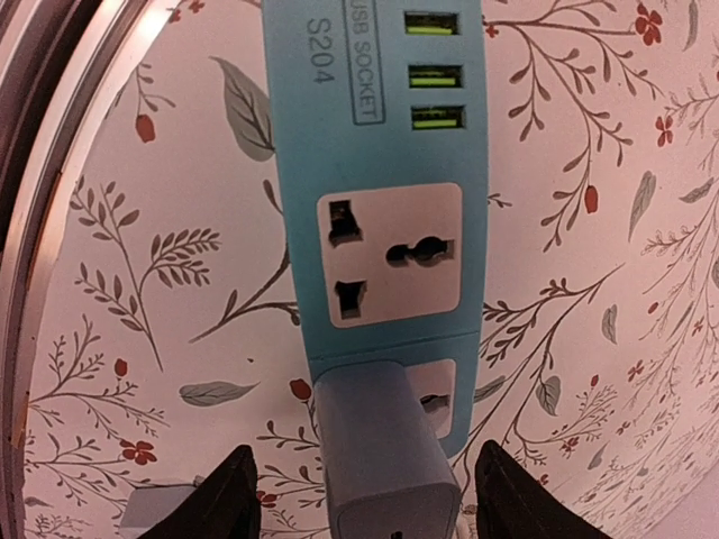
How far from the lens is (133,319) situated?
0.116 m

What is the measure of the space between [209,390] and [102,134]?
97 mm

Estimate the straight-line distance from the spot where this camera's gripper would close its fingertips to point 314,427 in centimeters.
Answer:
5.8

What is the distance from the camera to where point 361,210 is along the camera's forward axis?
8.5cm

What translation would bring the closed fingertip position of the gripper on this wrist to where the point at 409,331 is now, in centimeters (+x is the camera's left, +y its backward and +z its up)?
(-1.1, -0.5, 3.6)

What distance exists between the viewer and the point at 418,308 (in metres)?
0.096

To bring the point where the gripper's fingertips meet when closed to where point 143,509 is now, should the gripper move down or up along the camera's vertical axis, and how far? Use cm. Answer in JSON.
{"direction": "down", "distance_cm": 6.1}

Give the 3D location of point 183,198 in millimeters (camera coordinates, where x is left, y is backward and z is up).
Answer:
(53, -105, 20)

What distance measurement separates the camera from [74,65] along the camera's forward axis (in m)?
0.092

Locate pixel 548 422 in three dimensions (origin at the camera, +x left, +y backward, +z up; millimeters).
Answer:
(-99, -174, -82)

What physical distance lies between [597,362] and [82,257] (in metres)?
0.225

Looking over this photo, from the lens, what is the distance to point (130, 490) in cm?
14.7

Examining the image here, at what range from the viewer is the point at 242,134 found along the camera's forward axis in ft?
0.332

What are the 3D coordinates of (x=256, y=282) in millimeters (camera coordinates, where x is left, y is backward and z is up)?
(33, -118, -5)

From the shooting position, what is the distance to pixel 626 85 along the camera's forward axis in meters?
0.113

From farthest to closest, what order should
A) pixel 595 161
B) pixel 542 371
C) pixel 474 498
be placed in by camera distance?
pixel 474 498, pixel 542 371, pixel 595 161

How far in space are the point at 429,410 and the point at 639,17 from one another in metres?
0.171

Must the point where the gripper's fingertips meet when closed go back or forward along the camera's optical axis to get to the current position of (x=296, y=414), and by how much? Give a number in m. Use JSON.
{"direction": "forward", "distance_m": 0.048}

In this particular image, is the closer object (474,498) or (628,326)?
(628,326)

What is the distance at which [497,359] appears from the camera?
0.486 ft

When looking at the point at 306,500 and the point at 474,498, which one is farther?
the point at 474,498

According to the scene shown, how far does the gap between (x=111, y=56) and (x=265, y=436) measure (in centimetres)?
15.5

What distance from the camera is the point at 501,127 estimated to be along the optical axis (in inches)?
4.44

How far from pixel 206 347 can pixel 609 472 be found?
0.292 m

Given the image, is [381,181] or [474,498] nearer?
[381,181]

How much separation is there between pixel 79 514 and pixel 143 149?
0.219m

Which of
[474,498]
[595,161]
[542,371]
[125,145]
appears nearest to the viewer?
[125,145]
